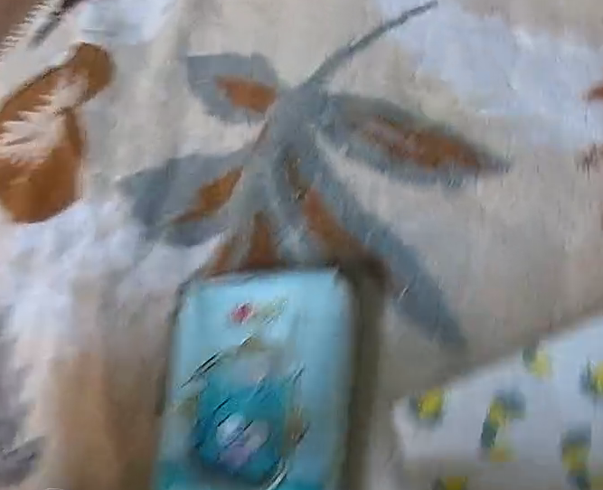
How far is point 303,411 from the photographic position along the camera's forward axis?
0.139 m

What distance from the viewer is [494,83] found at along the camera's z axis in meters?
0.164

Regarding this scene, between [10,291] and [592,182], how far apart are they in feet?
0.868

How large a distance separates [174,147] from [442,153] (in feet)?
0.375

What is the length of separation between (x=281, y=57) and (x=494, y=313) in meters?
0.129

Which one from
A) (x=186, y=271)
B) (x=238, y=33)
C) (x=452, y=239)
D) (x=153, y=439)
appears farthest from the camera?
(x=238, y=33)

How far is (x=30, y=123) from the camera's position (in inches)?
11.69

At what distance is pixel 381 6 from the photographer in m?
0.197

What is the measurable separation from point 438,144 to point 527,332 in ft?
0.206

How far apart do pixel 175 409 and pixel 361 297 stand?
0.212 ft

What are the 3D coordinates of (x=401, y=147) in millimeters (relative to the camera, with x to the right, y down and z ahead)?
(32, -31, 174)

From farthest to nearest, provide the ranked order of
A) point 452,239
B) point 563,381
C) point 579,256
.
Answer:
point 452,239
point 579,256
point 563,381

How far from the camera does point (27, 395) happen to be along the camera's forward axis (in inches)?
9.00

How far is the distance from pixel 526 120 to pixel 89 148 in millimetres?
191

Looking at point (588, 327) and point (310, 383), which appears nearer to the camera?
point (588, 327)

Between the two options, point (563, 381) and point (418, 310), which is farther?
point (418, 310)

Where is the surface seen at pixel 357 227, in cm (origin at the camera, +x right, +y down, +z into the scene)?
(1.7, -0.6, 17.2)

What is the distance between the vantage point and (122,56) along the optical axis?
27.0 centimetres

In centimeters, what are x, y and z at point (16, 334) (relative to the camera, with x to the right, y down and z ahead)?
(-14.0, 4.1, 24.7)

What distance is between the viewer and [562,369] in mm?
109

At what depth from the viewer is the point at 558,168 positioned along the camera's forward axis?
5.75 inches

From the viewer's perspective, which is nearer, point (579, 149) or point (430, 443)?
point (430, 443)

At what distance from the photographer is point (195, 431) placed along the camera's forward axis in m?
0.152
